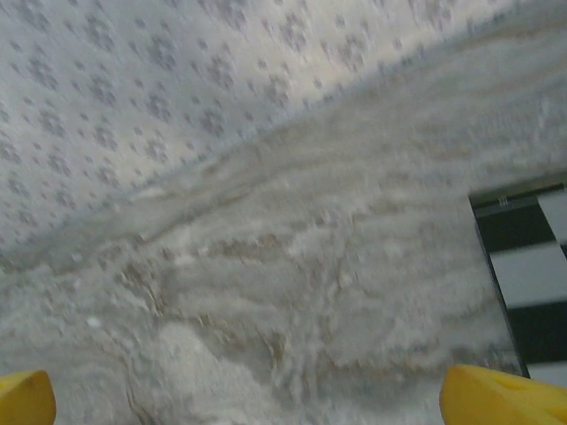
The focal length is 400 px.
Query: Lateral offset, tool tip to the black-and-white checkered board at x=522, y=231 in inches? Tell me briefly.
Result: 7.6 in to the right.
Query: The black-and-white checkered board at x=522, y=231: how far in front of the fingers, along the direction the hand points in inches? Tell me briefly.
Result: Around 7.1 in forward.
